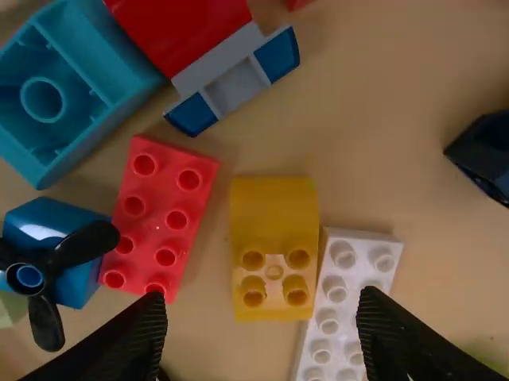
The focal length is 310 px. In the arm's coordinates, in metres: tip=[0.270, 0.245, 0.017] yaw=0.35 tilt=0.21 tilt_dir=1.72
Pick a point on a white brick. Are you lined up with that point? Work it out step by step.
White brick: pixel (346, 294)
Spot straight below the gripper: (260, 271)
Offset right in the picture: about 0.037 m
Offset up in the picture: about -0.017 m
Picture right, in the arm's axes = (cos(yaw), sin(yaw)) = (cos(0.35), sin(0.35)) = (0.939, 0.343)
Picture up, in the arm's axes = (-sin(yaw), cos(yaw)) = (-0.343, 0.939)
Move = offset right * picture right + offset up * picture up = 0.037 * (0.939, 0.343) + (-0.017) * (-0.343, 0.939) = (0.041, -0.003) m
Target = tip + move = (0.270, 0.245) + (0.041, -0.003) = (0.311, 0.242) m
Length of the move = sqrt(0.041^2 + (-0.003)^2) = 0.041 m
Lined up (within 0.02 m)? 0.041 >= 0.02, so no
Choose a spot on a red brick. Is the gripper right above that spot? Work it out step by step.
Red brick: pixel (159, 213)
Spot straight below the gripper: (260, 271)
Offset right in the picture: about -0.037 m
Offset up in the picture: about 0.021 m
Picture right, in the arm's axes = (cos(yaw), sin(yaw)) = (cos(0.35), sin(0.35)) = (0.939, 0.343)
Picture up, in the arm's axes = (-sin(yaw), cos(yaw)) = (-0.343, 0.939)
Move = offset right * picture right + offset up * picture up = -0.037 * (0.939, 0.343) + 0.021 * (-0.343, 0.939) = (-0.042, 0.007) m
Target = tip + move = (0.270, 0.245) + (-0.042, 0.007) = (0.228, 0.252) m
Length of the move = sqrt((-0.042)^2 + 0.007^2) = 0.043 m
Lined up (within 0.02 m)? 0.043 >= 0.02, so no
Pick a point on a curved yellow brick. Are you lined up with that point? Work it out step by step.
Curved yellow brick: pixel (274, 246)
Spot straight below the gripper: (260, 271)
Offset right in the picture: about 0.006 m
Offset up in the picture: about 0.011 m
Picture right, in the arm's axes = (cos(yaw), sin(yaw)) = (cos(0.35), sin(0.35)) = (0.939, 0.343)
Picture up, in the arm's axes = (-sin(yaw), cos(yaw)) = (-0.343, 0.939)
Move = offset right * picture right + offset up * picture up = 0.006 * (0.939, 0.343) + 0.011 * (-0.343, 0.939) = (0.002, 0.012) m
Target = tip + move = (0.270, 0.245) + (0.002, 0.012) = (0.272, 0.257) m
Length of the move = sqrt(0.002^2 + 0.012^2) = 0.012 m
Lined up (within 0.02 m)? 0.012 < 0.02, so yes
